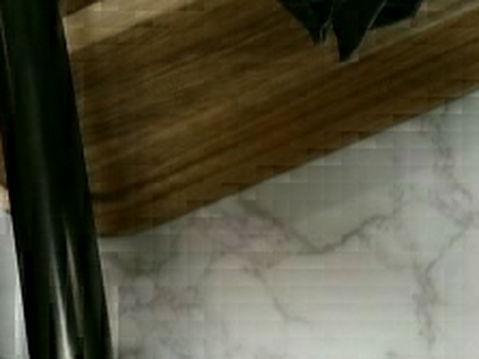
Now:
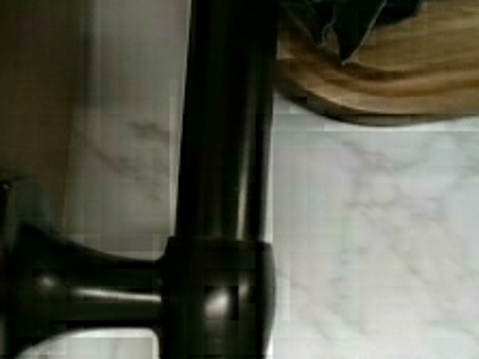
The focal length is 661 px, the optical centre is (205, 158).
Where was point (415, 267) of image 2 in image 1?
[185, 354]
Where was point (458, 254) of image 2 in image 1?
[221, 332]
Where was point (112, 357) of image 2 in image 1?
out of view
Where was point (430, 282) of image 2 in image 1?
out of view
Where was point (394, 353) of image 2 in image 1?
out of view
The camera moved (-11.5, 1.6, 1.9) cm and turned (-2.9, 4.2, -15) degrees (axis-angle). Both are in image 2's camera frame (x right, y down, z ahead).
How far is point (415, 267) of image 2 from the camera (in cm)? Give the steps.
In image 1: (185, 354)
Lens distortion: small
With the camera's turn undone = (185, 354) rotated by (2.9, -4.2, 15) degrees = (92, 302)
Disparity in x = 92 - 415 = -323 px
Pixels from centre = 92 - 205 = -113 px
Depth = (focal length × move right - pixels from centre × move ahead) / disparity = (661 × (-11.5) - (-113) × 1.9) / (-323) = (-7601.5 - (-214.7)) / (-323) = -7386.8 / (-323) = 22.9 cm
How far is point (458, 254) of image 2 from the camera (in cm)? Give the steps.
In image 1: (221, 332)
Lens distortion: small
With the camera's turn undone = (221, 332) rotated by (2.9, -4.2, 15) degrees = (132, 289)
Disparity in x = 132 - 458 = -326 px
Pixels from centre = 132 - 205 = -73 px
Depth = (focal length × move right - pixels from centre × move ahead) / disparity = (661 × (-11.5) - (-73) × 1.9) / (-326) = (-7601.5 - (-138.7)) / (-326) = -7462.8 / (-326) = 22.9 cm
